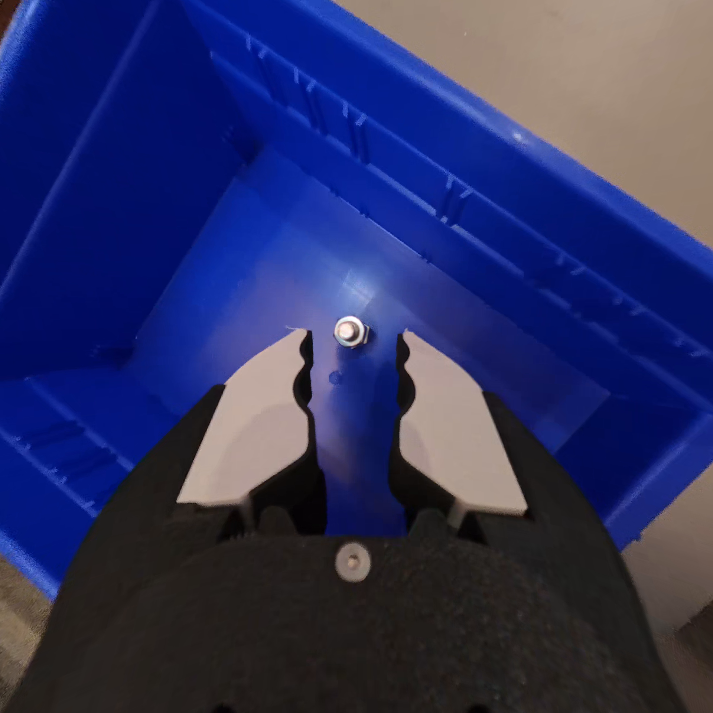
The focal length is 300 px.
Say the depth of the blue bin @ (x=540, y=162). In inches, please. 3.1 in
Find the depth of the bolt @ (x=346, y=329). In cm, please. 15.3 cm
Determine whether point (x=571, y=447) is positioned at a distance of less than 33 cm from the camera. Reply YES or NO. YES
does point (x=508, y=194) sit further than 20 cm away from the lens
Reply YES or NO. NO
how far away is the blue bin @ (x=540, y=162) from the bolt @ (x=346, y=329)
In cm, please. 9.9 cm
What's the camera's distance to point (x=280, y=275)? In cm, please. 19.3 cm
